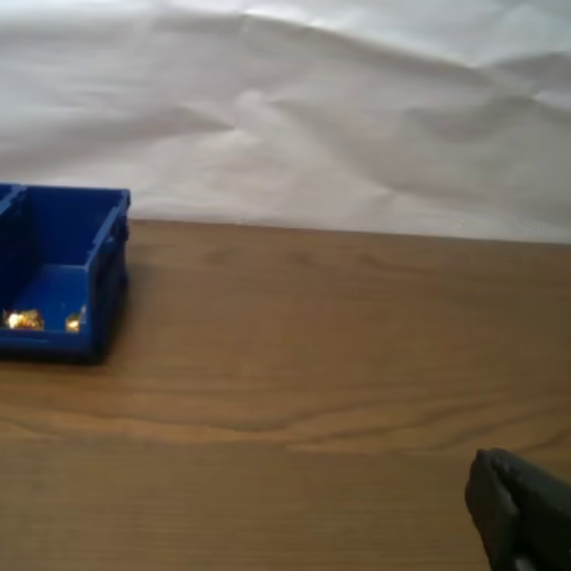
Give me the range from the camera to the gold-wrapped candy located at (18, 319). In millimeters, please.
approx. 377 millimetres
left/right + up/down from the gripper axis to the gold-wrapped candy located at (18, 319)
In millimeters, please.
left: 161 millimetres, then down: 124 millimetres
